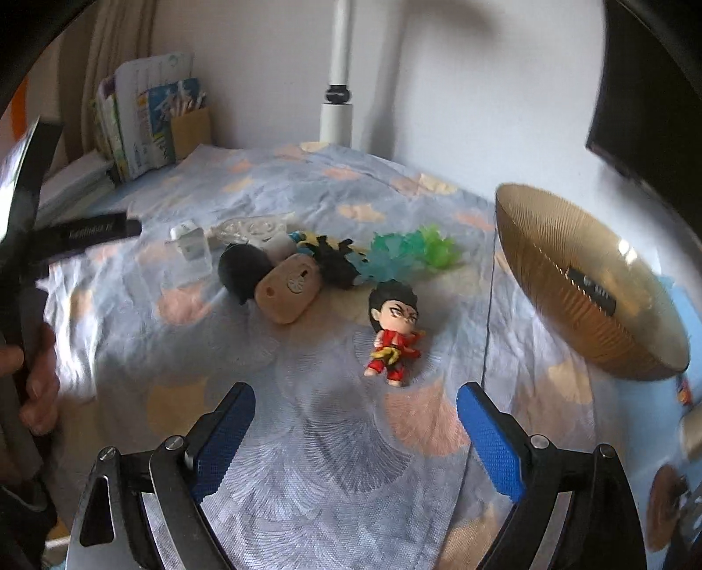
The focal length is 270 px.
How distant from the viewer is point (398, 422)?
0.445ft

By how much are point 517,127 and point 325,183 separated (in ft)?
0.978

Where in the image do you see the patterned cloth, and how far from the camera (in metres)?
[334, 461], 0.119 metres

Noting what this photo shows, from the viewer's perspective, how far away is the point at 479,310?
0.650 ft

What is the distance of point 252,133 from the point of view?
18.11 inches

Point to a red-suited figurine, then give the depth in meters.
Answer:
[393,333], 0.153 meters

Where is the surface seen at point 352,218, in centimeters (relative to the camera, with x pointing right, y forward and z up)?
(-0.1, 28.2, 10.0)

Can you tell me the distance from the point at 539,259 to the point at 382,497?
162 millimetres

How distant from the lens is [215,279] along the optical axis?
0.201 metres

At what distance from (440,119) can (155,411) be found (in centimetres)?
47.8

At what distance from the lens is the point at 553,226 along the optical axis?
271mm

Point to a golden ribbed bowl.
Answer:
[588, 281]

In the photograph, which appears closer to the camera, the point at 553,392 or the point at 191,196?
the point at 553,392

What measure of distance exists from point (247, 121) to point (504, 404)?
0.639 m

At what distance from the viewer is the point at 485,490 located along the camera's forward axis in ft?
0.351

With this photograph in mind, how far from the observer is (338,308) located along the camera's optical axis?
0.189 meters

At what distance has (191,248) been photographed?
213mm

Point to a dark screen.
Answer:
[650,110]

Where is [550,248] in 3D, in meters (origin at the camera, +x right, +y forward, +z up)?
(0.252, 0.274, 0.080)

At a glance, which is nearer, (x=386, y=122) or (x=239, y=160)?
(x=386, y=122)
